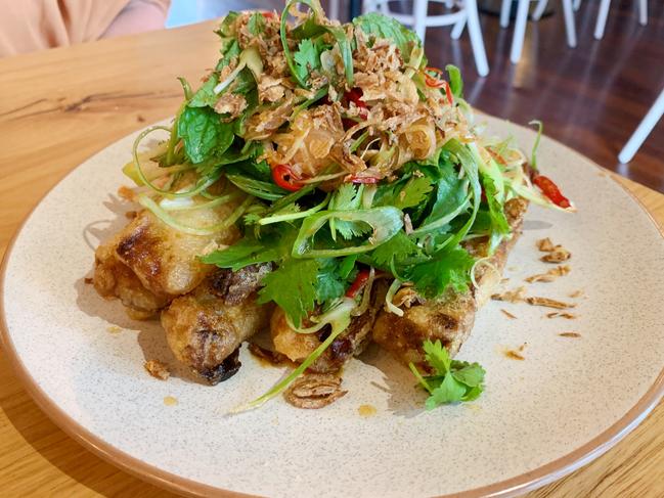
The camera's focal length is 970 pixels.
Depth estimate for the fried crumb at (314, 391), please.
35.8 cm
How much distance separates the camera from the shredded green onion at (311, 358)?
36.0 cm
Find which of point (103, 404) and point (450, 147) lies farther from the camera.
Point (450, 147)
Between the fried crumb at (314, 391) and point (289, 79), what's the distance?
12.3 cm
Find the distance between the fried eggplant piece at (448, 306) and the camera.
36.9 cm
